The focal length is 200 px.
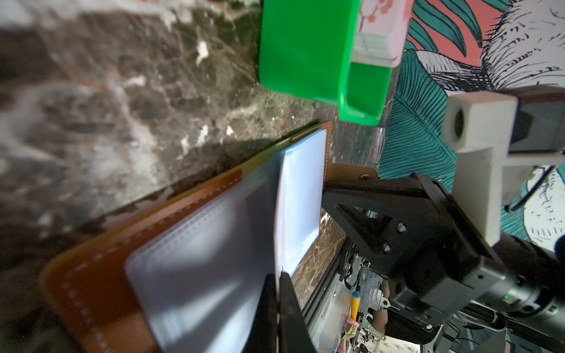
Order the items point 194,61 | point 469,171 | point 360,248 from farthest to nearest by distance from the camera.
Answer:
point 360,248, point 469,171, point 194,61

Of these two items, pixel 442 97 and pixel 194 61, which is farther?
pixel 442 97

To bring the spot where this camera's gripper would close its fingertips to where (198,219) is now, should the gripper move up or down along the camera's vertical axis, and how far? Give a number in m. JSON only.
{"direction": "up", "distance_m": 0.035}

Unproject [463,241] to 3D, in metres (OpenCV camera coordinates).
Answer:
(0.120, 0.043, 0.127)

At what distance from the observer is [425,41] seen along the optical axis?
0.527 m

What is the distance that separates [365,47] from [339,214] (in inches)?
4.69

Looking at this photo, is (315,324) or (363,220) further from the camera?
(315,324)

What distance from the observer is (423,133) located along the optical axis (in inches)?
22.49

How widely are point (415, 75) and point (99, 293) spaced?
0.721 metres

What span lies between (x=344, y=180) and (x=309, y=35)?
137 mm

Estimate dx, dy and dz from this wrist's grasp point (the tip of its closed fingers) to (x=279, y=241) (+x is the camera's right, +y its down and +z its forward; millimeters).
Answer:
(3, -13, 19)

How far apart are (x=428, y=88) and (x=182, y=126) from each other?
68.6cm

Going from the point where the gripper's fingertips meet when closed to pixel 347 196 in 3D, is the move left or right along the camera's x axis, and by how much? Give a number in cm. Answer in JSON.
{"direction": "right", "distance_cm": 5.9}

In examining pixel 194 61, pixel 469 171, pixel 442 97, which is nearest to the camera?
pixel 194 61

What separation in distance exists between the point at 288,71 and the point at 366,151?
31.6 cm

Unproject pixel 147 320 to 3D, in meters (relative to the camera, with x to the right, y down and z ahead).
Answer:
(-0.039, 0.043, 0.060)

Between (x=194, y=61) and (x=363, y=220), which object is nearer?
(x=194, y=61)

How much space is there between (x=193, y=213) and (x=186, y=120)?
0.029 metres

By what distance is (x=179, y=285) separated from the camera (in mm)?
68

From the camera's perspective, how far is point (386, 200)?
0.492 ft

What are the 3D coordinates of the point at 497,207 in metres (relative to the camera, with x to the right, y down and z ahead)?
(0.134, 0.021, 0.120)

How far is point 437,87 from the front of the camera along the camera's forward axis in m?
0.533

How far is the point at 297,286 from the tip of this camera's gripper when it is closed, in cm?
11.4

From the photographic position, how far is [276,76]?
7.7 cm

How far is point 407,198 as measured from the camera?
0.490 feet

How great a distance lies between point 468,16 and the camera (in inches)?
18.69

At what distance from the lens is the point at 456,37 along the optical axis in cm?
49.4
